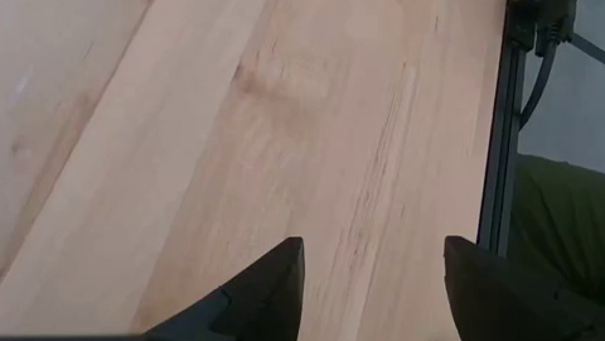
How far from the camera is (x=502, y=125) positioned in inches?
9.83

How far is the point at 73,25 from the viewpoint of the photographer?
0.188 meters

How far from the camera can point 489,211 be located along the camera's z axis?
0.747ft

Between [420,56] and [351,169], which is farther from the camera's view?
[420,56]

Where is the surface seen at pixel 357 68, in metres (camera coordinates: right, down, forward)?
(0.031, -0.056, 0.227)

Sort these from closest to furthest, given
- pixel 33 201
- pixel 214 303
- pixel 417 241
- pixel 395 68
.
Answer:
pixel 214 303
pixel 33 201
pixel 417 241
pixel 395 68

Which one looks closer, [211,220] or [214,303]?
[214,303]

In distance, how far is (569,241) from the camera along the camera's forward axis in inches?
19.02

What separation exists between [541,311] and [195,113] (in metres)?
0.164

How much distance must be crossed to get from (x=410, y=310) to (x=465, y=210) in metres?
0.067

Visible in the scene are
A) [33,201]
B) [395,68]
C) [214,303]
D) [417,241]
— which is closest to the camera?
[214,303]

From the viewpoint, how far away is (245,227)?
0.184 m

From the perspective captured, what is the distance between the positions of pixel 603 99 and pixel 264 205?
5.009 feet

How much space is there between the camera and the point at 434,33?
9.97 inches

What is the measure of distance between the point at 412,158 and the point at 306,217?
0.071 metres

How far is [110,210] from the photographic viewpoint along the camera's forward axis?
0.170 metres

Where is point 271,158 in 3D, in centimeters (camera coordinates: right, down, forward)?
(-1.4, -0.5, 19.7)

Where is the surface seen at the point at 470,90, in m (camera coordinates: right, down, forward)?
(0.106, -0.050, 0.250)

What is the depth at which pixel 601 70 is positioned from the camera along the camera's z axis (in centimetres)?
132.8

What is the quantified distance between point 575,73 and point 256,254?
147.6cm

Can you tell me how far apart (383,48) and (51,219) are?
0.184 meters

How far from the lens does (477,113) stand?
246mm

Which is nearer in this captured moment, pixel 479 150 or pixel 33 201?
pixel 33 201
